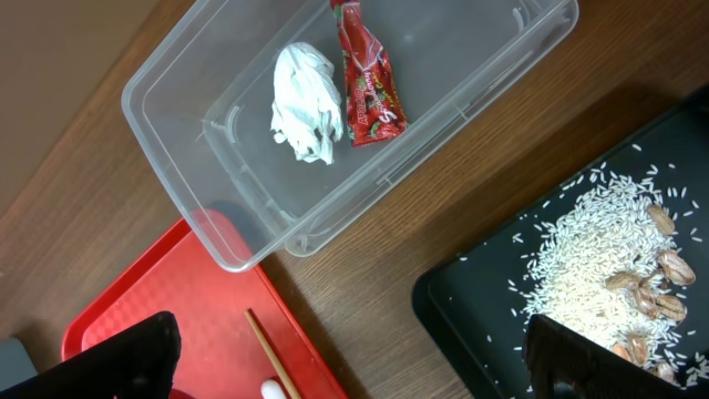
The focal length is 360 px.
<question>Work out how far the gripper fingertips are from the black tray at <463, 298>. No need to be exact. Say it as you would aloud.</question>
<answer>Twenty-four centimetres</answer>
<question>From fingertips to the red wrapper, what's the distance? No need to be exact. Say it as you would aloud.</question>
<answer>Twenty-four centimetres</answer>
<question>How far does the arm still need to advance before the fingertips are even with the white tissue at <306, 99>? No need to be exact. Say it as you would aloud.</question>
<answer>Twenty-five centimetres</answer>
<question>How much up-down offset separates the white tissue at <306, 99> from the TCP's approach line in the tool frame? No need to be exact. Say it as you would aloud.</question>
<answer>Two centimetres up</answer>
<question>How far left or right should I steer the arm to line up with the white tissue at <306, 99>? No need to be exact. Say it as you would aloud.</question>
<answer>Four centimetres left</answer>
